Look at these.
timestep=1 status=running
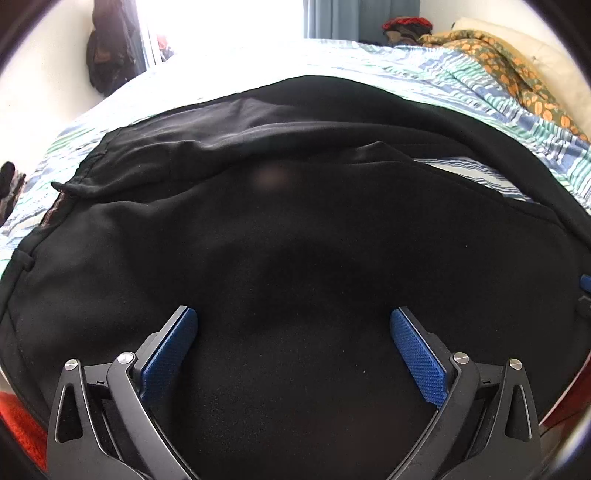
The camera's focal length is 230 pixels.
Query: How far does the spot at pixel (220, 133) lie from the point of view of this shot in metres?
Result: ~0.206 metres
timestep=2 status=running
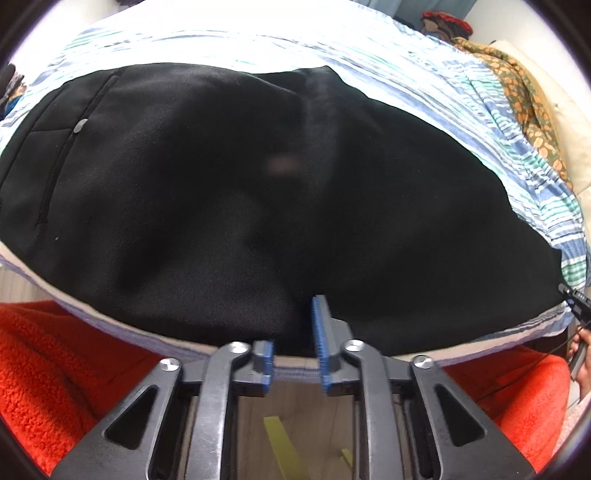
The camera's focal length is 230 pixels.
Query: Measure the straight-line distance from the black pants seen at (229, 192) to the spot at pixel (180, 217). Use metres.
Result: ~0.033 metres
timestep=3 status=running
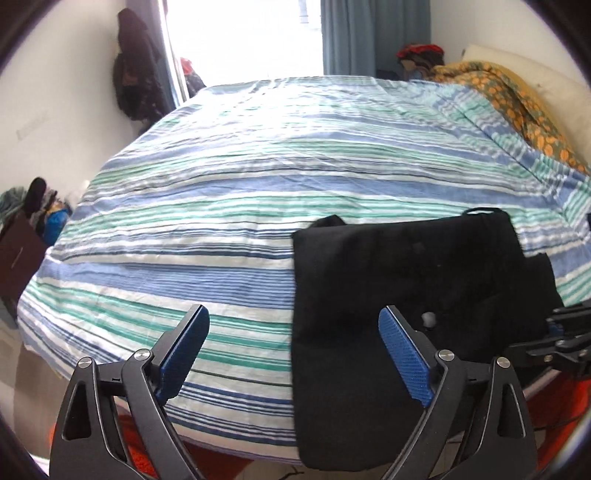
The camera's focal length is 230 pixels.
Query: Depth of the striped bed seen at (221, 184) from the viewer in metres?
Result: ~0.400 metres
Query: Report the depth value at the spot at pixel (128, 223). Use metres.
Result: ~0.349 metres
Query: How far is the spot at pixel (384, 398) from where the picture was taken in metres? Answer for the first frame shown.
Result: ~0.085 metres
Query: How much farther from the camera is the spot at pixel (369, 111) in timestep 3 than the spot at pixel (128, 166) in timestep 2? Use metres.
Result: 0.596 metres
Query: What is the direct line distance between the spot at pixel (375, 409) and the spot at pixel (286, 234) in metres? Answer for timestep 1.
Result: ~0.103 metres
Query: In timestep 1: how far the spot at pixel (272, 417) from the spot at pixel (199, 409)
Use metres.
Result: ~0.035 metres
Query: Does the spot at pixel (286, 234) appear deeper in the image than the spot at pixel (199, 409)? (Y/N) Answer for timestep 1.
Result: Y
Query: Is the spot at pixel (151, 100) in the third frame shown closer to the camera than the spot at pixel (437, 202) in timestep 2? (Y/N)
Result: N
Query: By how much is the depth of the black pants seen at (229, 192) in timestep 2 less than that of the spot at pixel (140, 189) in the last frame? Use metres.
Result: 0.304 metres
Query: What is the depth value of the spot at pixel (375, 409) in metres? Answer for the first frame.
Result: ~0.083 metres
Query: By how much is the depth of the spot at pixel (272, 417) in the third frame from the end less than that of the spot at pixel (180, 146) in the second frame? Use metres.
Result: 0.040 metres
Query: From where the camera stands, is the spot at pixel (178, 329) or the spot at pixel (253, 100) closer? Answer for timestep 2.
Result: the spot at pixel (178, 329)
